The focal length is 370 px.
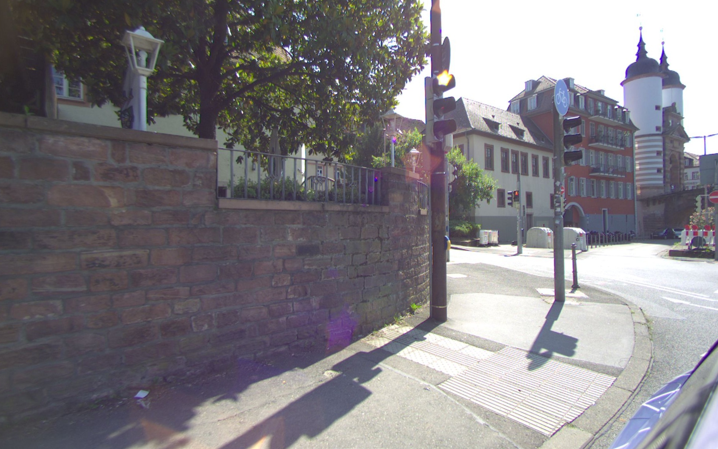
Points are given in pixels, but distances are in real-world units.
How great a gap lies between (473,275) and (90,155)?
27.5ft

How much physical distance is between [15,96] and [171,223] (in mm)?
5548

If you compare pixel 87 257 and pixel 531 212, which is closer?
pixel 87 257

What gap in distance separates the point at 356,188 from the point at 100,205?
8.93ft

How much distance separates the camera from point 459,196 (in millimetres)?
28559

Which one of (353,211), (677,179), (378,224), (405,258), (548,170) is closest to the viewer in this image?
(353,211)

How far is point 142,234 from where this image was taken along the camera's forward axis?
292 centimetres

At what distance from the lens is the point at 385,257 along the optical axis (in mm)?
4815

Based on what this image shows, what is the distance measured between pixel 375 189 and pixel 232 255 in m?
2.09

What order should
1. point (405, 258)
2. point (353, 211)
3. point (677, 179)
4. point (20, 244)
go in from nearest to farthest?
1. point (20, 244)
2. point (353, 211)
3. point (405, 258)
4. point (677, 179)

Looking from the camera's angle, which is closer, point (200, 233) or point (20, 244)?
point (20, 244)

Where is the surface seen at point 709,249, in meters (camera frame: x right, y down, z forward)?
(18.47, 1.27, 20.03)

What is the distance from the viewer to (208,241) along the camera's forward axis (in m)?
3.27

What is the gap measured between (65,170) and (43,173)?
121 mm

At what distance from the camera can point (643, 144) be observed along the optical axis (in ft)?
188

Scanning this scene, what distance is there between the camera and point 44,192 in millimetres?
2507

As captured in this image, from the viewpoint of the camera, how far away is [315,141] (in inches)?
359

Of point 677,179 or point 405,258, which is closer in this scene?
point 405,258

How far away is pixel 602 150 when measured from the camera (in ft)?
164

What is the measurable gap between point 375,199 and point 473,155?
1205 inches

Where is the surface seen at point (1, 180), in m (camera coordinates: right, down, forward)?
(-2.31, -0.27, 2.38)

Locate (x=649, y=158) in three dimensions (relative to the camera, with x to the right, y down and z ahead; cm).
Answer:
(4374, -965, 5695)

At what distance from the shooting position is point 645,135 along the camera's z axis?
57.2m
